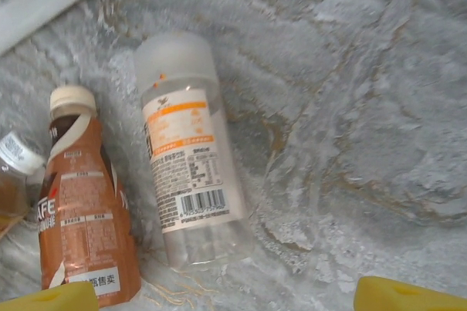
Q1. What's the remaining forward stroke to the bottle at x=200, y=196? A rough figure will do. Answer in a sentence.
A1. The gripper's remaining advance to be level with the bottle at x=200, y=196 is 9 cm.

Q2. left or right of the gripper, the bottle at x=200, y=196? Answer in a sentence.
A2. To reach the bottle at x=200, y=196, the hand has to go left.

